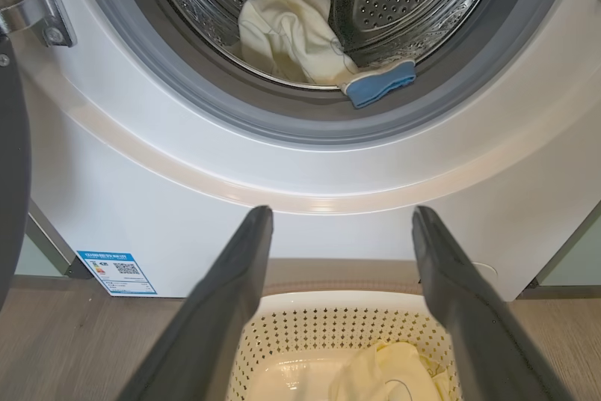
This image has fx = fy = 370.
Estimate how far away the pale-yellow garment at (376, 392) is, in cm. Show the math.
Physical size ≈ 14.8 cm
Endpoints: (330, 392), (448, 392)
Size in the image = 448 - 330 = 118 px
Depth = focal length · physical size / size in the image = 370 · 14.8 / 118 = 46.4 cm
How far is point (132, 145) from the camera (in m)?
0.332
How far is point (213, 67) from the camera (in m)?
0.318
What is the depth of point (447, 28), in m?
0.316
